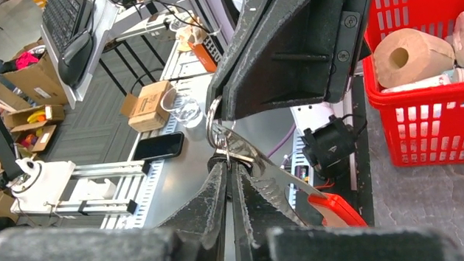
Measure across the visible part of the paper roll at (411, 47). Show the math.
Actual size ≈ 9.8 cm
Endpoints: (406, 28), (419, 79)
Apparent size = √((419 − 406)² + (79 − 28)²) = 53 px
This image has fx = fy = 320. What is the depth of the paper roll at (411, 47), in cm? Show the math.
Depth = focal length × actual size / apparent size = 320 × 9.8 / 53 = 59.2 cm
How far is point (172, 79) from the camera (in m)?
1.032
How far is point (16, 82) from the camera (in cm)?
271.2
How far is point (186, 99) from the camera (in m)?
0.942
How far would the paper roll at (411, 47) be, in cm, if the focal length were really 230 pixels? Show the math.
Depth = focal length × actual size / apparent size = 230 × 9.8 / 53 = 42.5 cm
